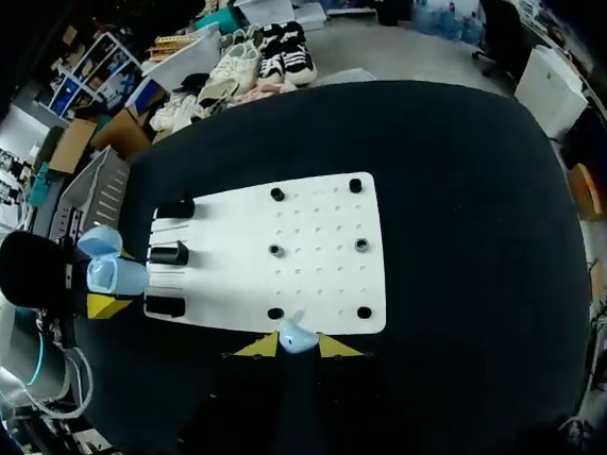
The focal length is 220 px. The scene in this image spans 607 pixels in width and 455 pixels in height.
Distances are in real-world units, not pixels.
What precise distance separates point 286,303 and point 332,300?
43 millimetres

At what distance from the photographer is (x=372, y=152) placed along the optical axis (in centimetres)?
24.0

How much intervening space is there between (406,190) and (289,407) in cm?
25.7

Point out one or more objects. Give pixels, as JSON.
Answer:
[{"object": "pale blue earbud", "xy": [294, 332]}]

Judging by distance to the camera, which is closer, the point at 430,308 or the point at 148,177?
the point at 430,308

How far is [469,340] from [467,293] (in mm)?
48

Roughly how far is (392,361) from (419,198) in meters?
0.165

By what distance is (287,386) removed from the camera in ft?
0.591

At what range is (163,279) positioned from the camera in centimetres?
24.1

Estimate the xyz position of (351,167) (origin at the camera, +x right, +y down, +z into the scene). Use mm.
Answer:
(53, -67, 239)

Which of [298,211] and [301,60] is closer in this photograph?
[298,211]

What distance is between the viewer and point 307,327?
0.188 metres

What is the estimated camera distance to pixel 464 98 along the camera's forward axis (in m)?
0.243

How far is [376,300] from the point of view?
18.3 centimetres

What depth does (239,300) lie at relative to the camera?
0.210 m

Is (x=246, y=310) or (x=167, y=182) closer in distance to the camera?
(x=246, y=310)

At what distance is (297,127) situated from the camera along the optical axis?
27.7 cm

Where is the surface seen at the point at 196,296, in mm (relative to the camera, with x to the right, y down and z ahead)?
(-121, 75, 223)
